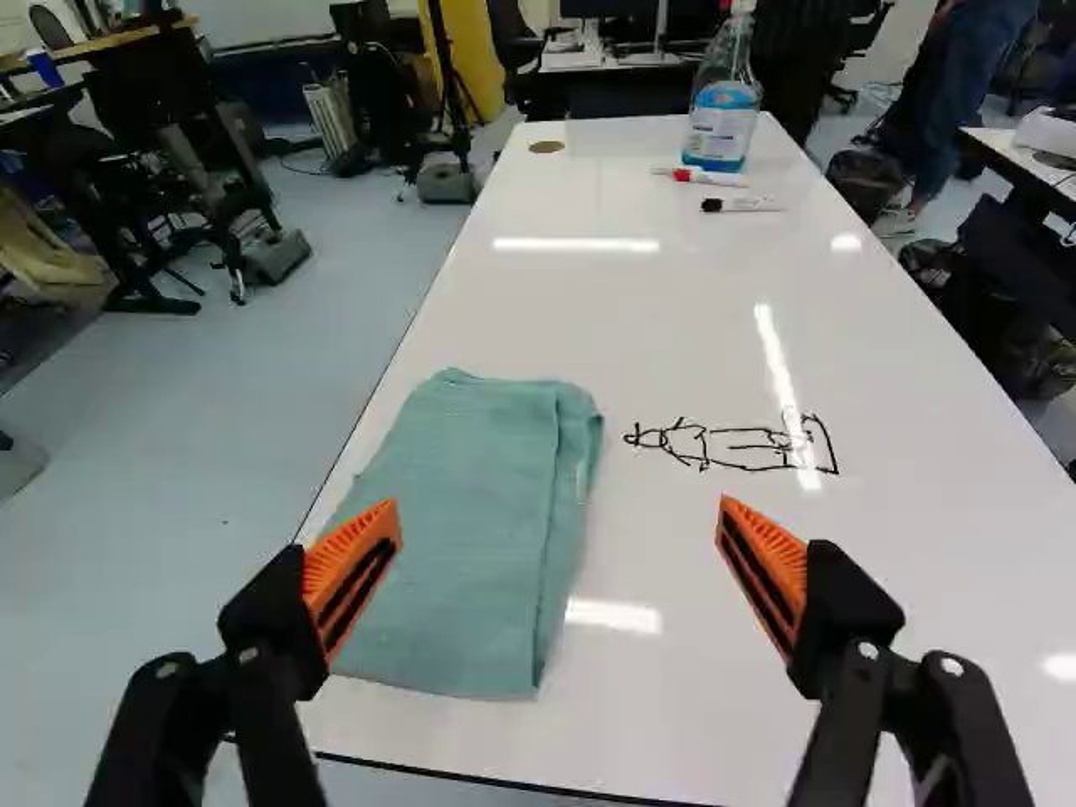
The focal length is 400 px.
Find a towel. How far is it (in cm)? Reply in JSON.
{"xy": [461, 528], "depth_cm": 26.1}
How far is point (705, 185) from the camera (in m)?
0.664
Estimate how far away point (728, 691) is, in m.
0.206
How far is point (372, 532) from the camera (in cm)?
15.7
